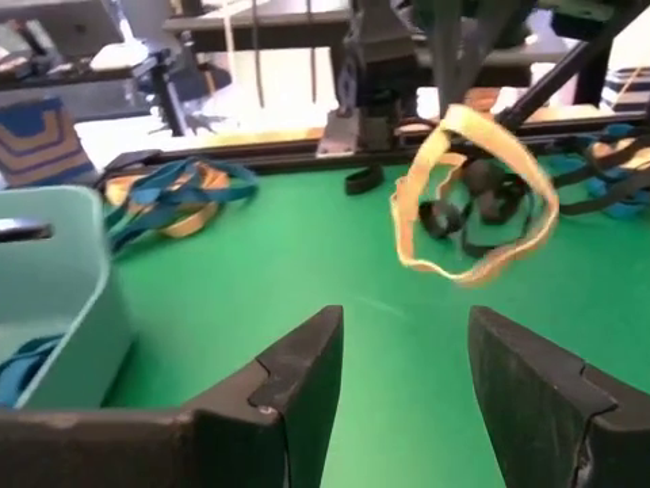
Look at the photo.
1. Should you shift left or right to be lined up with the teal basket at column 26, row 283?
left
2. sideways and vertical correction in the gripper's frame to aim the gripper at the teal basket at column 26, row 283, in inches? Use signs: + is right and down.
[-11.1, 3.5]
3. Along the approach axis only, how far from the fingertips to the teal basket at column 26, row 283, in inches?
8.5
